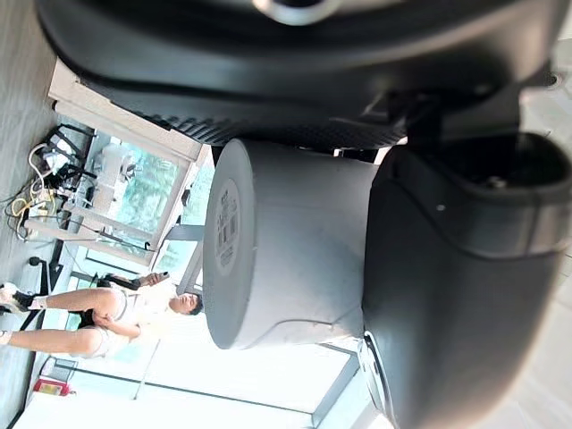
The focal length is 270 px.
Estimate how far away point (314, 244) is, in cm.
6.6
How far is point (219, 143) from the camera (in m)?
0.090
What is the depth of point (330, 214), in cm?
6.9
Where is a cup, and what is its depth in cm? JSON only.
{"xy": [286, 251], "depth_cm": 6.4}
